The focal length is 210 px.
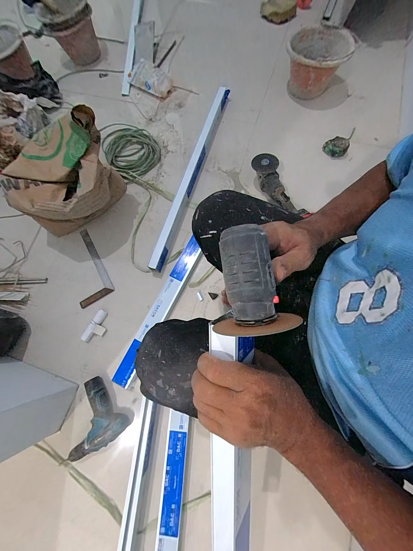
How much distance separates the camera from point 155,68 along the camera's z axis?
100.6 cm

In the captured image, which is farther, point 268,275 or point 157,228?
point 157,228

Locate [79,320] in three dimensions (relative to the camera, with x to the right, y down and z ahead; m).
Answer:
(-0.463, 0.165, 0.771)

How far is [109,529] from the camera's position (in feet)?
1.923

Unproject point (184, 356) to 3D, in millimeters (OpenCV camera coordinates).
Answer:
(-33, 122, 321)

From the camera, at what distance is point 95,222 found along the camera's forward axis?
0.855 m

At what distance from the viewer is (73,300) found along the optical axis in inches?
31.08

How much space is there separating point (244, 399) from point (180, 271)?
577 mm

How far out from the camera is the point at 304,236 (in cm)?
26.6

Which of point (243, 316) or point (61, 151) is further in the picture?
point (61, 151)

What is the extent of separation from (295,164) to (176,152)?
0.645m

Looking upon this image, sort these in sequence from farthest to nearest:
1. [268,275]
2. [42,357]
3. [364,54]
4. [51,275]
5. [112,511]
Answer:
[364,54]
[51,275]
[42,357]
[112,511]
[268,275]

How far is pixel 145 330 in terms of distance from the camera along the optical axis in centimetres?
71.3

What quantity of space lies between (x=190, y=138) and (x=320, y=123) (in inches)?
25.21

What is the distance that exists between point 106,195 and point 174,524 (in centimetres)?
102.3

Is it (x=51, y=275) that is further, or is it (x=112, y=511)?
(x=51, y=275)

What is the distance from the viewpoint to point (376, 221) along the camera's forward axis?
248 mm

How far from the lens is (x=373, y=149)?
87.7 centimetres

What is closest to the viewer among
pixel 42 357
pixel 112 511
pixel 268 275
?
pixel 268 275

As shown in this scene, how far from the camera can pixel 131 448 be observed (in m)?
0.654

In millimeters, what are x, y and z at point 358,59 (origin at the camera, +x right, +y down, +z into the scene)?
(703, -999, 977)

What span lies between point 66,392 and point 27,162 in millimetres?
727

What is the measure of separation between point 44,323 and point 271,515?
3.073 ft
